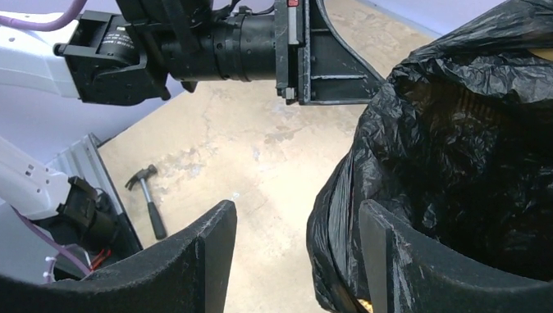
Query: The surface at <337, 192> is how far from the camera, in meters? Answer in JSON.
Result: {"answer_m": 0.237}
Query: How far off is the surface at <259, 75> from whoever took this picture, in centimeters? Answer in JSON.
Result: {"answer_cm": 32.1}
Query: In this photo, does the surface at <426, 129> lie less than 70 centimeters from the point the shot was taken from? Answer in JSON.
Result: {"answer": true}
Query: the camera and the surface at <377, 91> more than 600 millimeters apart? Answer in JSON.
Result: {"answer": false}
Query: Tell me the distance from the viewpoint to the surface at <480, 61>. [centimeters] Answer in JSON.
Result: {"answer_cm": 26.9}
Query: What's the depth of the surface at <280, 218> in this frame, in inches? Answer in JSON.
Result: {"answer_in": 23.2}
